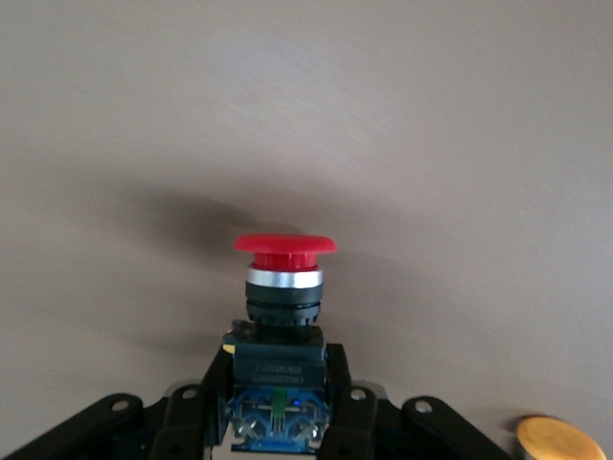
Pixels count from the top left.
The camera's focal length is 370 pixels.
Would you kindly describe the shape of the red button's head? Wide, round mushroom shape
Which is closer to the camera if you compare the button at column 277, row 359 and the orange-yellow cap at column 560, row 439? button
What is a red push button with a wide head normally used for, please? It is normally pressed to stop a machine quickly in an emergency.
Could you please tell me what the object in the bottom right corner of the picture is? It is a round, orange-yellow object that looks like a cap or lid, partly cut off by the edge of the picture.
